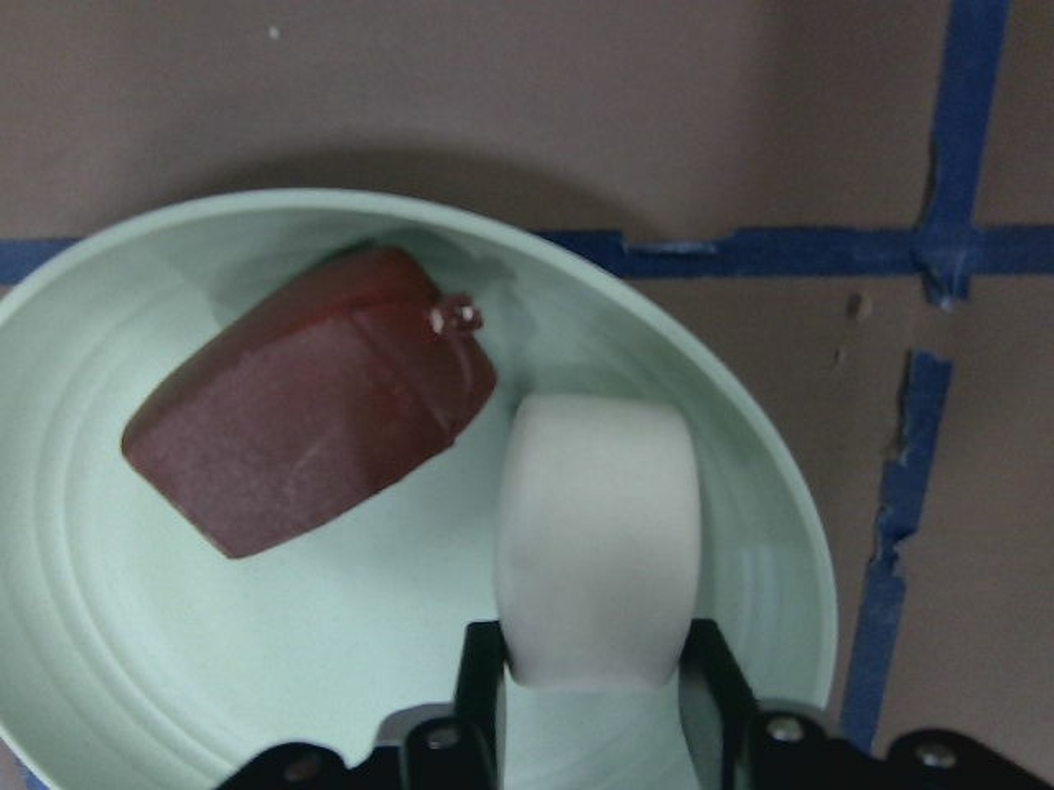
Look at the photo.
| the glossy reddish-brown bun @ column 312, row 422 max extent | 0.062 m |
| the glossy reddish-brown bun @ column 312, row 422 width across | 0.038 m |
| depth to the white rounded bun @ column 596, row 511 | 0.133 m |
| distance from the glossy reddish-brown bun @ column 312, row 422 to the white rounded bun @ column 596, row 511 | 0.050 m |
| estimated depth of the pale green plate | 0.156 m |
